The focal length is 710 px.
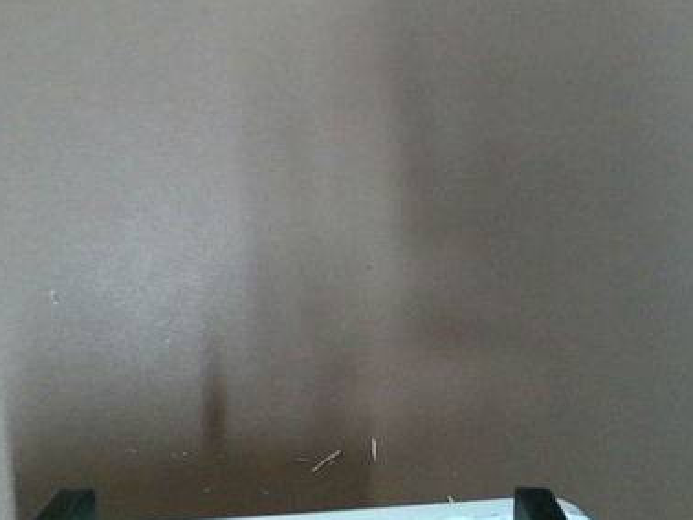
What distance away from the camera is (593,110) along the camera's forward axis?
34.5 cm

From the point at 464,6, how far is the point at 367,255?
5.05 inches

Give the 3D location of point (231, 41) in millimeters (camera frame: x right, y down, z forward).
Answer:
(-53, -102, 328)

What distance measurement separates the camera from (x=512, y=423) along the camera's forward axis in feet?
1.156

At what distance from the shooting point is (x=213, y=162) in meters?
0.332

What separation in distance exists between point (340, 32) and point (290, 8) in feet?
0.084

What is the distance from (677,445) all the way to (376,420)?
15.5 centimetres

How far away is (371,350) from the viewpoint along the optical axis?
13.55 inches

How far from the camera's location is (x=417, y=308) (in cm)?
34.5

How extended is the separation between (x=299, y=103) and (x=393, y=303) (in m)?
0.105

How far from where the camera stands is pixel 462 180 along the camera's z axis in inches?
13.47

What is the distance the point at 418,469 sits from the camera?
0.350 metres

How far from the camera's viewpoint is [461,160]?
341 millimetres

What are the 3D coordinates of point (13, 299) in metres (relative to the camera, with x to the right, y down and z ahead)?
(-0.154, 0.018, 0.329)

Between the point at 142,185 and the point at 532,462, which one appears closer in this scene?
the point at 142,185

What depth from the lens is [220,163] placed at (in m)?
0.332

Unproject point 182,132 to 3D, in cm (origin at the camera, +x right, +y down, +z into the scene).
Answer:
(-7.6, -6.0, 33.0)

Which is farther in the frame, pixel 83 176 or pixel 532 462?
pixel 532 462

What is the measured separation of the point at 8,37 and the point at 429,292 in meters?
0.228

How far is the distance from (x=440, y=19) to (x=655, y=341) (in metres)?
0.192
